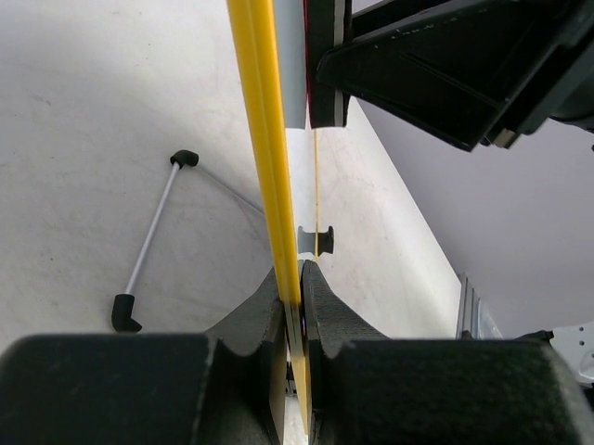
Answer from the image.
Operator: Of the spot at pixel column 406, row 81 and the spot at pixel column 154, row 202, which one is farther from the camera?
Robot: Given the spot at pixel column 154, row 202 and the spot at pixel column 406, row 81, the farther one from the lens is the spot at pixel column 154, row 202.
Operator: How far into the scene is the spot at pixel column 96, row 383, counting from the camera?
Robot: From the viewpoint of this photo, the spot at pixel column 96, row 383 is 3.1 cm away.
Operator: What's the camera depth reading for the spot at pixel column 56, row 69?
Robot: Along the camera's viewing axis, the spot at pixel column 56, row 69 is 24.5 cm out.
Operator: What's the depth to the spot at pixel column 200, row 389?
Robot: The camera sees the spot at pixel column 200, row 389 at a depth of 3.3 cm.
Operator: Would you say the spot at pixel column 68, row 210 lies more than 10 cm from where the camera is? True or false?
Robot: True.
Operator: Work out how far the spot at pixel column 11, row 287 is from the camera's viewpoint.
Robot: The distance from the camera to the spot at pixel column 11, row 287 comes out to 17.8 cm.
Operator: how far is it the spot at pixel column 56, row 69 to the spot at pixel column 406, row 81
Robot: The real-world distance between the spot at pixel column 56, row 69 and the spot at pixel column 406, row 81 is approximately 23.4 cm.
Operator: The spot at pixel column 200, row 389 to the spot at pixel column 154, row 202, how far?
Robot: In the real scene, the spot at pixel column 200, row 389 and the spot at pixel column 154, row 202 are separated by 25.1 cm, point to point.
